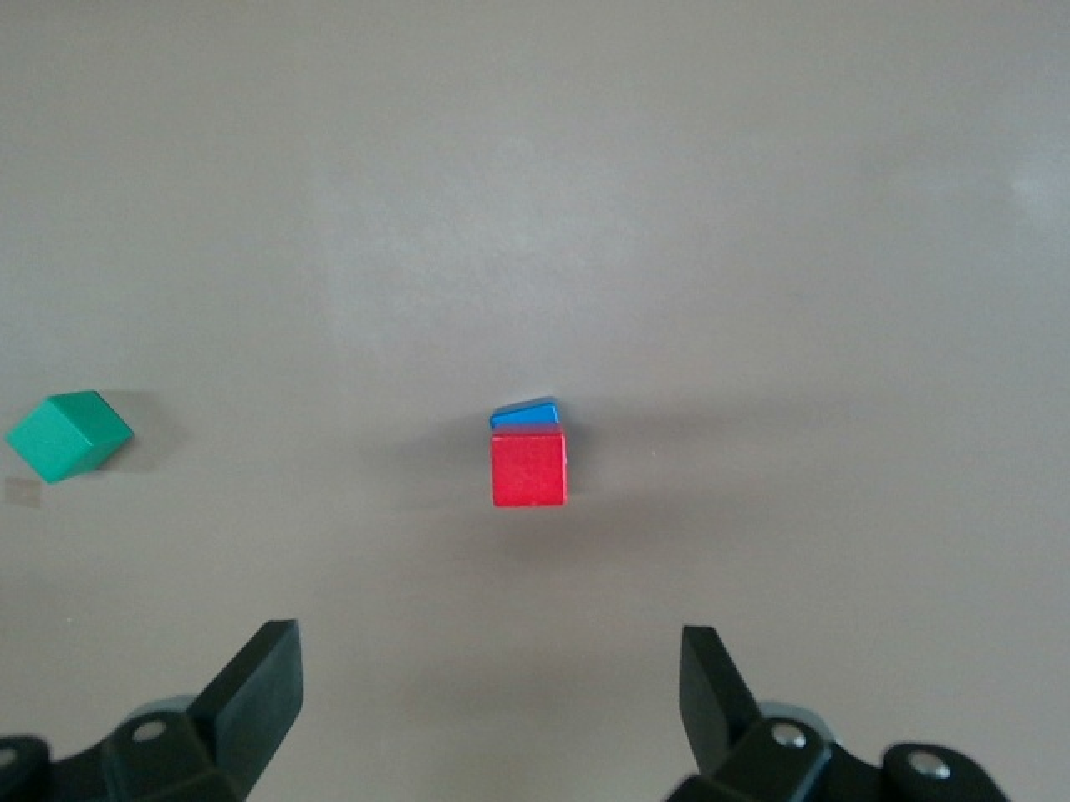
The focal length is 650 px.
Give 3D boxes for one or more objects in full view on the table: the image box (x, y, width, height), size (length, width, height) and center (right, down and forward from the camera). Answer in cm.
1. green cube: [7, 391, 127, 92], [5.8, 5.6, 5.0], [-35.8, 2.8, 50.7] cm

